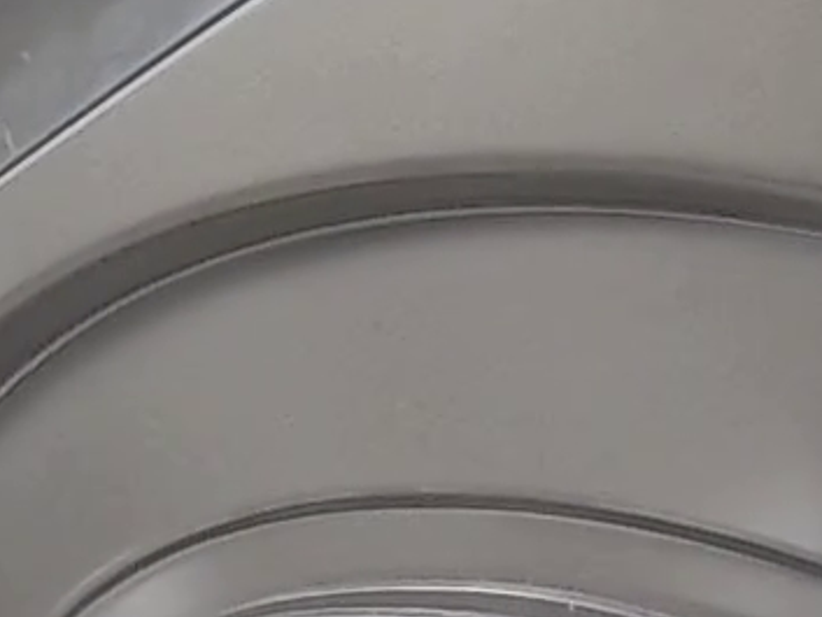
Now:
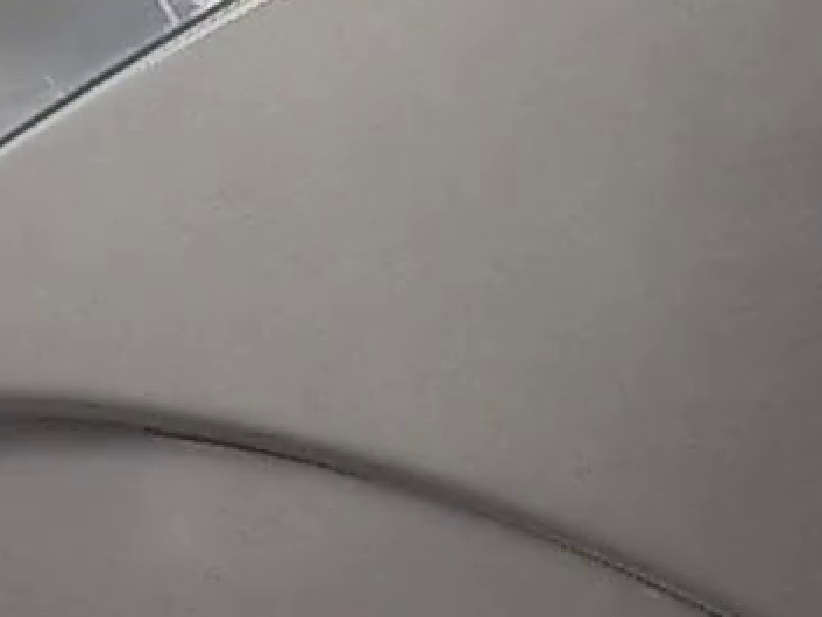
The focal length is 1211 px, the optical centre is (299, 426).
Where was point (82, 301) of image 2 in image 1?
[495, 54]
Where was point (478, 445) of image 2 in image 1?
out of view
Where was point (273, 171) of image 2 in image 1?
out of view
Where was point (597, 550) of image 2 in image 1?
out of view
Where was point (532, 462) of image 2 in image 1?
out of view
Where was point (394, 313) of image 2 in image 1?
out of view
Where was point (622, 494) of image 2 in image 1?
out of view
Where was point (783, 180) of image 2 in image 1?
out of view
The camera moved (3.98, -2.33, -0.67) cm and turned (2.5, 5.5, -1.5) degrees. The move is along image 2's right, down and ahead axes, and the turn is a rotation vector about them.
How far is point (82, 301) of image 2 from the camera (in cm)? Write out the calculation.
Match in image 1: (495, 54)
Lens distortion: too large to triangulate
Estimated depth ≈ 15.8 cm
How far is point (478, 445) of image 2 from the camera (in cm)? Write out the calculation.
Match in image 1: out of view, so can't triangulate
Estimated depth ≈ 13.6 cm
